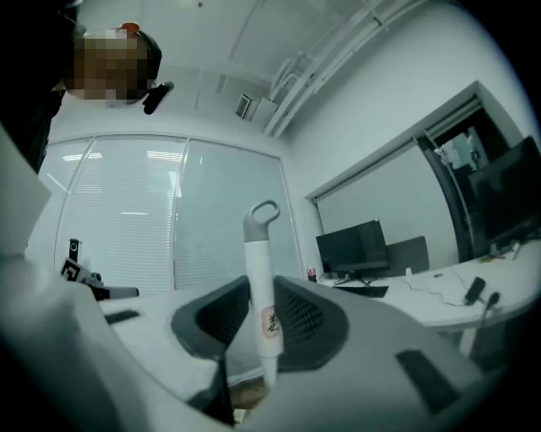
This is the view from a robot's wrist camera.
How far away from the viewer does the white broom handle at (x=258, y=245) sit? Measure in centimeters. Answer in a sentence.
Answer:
It's 10.2 cm away.
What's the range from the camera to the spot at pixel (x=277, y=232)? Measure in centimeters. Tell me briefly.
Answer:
Close to 126.8 cm.
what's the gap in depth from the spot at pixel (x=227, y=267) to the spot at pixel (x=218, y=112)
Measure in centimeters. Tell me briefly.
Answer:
47.1 cm behind.
